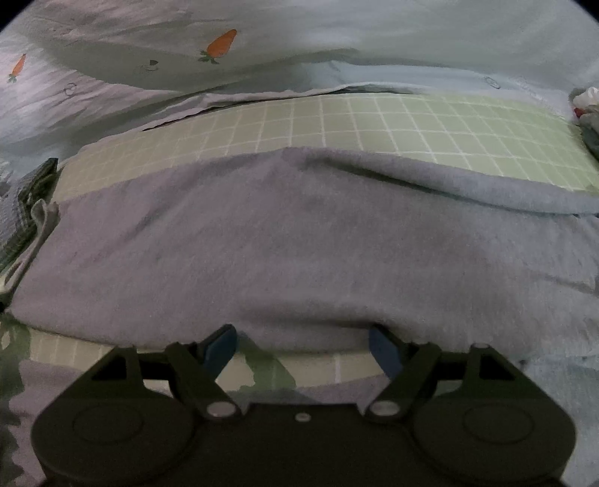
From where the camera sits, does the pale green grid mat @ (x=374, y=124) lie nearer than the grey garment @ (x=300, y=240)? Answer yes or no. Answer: no
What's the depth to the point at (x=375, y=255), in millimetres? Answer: Estimated at 173 millimetres.
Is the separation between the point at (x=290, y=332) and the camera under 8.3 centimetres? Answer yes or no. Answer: no
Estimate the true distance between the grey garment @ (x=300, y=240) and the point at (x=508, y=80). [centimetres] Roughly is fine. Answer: About 51 centimetres, straight-line.
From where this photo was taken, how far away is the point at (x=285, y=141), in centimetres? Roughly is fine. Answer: Estimated at 30 centimetres.
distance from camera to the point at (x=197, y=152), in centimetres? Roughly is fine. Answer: Roughly 32 centimetres from the viewpoint.
